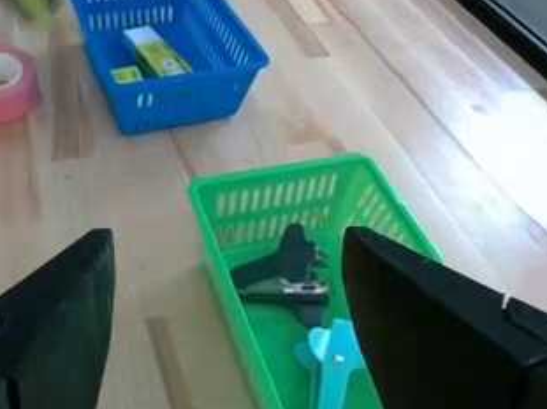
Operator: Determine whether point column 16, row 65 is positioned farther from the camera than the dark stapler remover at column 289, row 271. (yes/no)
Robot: Yes.
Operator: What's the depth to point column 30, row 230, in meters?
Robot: 0.329 meters.
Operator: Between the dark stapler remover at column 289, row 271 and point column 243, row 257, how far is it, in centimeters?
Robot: 5.0 centimeters.
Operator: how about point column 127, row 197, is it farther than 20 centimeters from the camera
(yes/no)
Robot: Yes.
